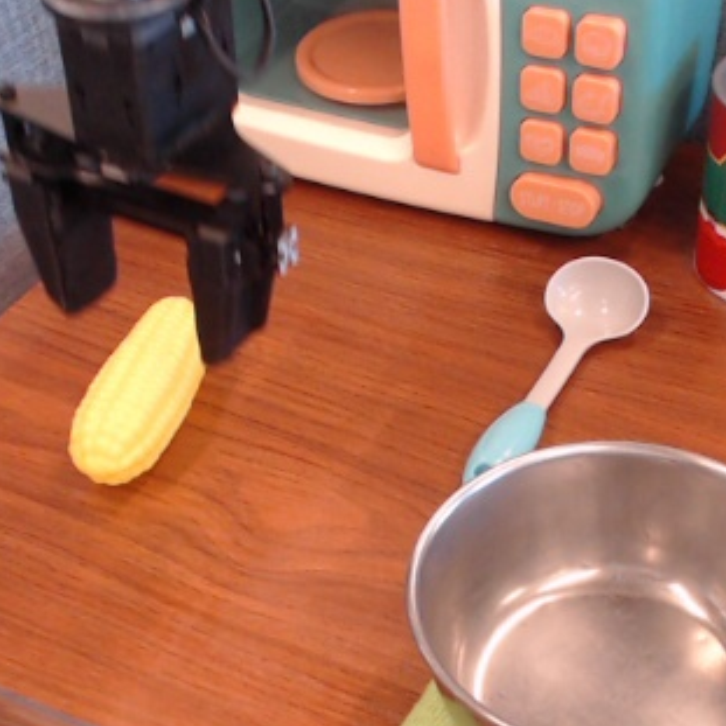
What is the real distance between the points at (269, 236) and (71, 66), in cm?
7.0
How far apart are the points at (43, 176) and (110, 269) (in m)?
0.048
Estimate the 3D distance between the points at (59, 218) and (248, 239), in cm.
6.9
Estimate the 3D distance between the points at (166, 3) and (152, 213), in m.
0.067
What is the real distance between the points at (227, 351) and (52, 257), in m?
0.064
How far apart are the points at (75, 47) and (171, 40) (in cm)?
2.6
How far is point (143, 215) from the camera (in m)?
0.424
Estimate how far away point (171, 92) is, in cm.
39.7
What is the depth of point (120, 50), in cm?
38.0
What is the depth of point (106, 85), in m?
0.390
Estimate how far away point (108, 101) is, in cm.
39.3
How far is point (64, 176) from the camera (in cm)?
43.0
